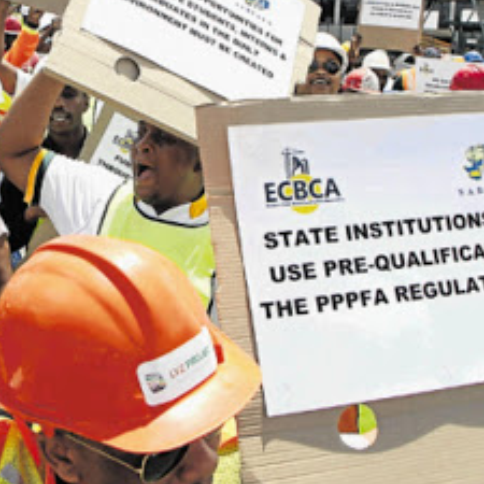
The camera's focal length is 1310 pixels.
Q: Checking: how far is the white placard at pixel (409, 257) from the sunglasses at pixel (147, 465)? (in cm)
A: 45.6 centimeters.
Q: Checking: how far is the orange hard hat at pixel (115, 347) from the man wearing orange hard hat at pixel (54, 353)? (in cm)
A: 6.6 centimeters.
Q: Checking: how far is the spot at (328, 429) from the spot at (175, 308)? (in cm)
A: 29.0 centimeters.
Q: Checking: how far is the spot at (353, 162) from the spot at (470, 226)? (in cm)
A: 18.4 centimeters.
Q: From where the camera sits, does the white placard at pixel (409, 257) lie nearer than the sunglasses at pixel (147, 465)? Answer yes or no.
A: No.
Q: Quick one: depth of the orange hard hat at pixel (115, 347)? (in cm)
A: 140.0 centimeters.
